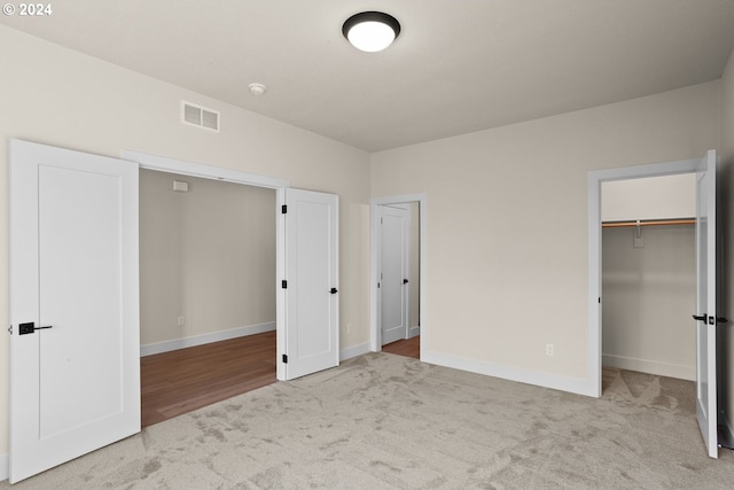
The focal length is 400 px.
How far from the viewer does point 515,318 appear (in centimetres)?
429

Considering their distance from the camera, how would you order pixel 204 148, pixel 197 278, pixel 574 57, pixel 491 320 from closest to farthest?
pixel 574 57 → pixel 204 148 → pixel 491 320 → pixel 197 278

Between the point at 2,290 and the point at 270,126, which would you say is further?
the point at 270,126

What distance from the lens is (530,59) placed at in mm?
2865

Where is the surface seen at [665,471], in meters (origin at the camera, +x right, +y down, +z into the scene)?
(1.87, 1.41, 2.48)

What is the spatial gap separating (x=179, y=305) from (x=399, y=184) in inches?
139

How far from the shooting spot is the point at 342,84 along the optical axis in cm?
331

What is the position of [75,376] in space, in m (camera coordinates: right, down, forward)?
(-1.95, 0.88, 2.65)

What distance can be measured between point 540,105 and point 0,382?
15.2 ft

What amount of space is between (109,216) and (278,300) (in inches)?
75.7

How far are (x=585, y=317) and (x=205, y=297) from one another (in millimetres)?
4991

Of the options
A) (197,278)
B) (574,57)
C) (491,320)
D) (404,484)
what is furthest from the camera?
(197,278)

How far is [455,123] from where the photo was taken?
430 cm

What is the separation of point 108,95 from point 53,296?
4.89 feet

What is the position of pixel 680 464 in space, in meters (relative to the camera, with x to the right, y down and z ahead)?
(2.02, 1.41, 2.56)

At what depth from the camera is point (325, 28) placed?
247 centimetres

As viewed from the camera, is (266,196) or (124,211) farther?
(266,196)

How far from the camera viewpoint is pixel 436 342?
489 centimetres

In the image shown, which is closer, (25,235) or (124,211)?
(25,235)

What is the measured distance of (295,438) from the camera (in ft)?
9.57

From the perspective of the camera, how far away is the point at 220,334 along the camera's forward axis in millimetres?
6125

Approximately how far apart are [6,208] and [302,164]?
2.66 metres

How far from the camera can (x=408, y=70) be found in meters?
3.06
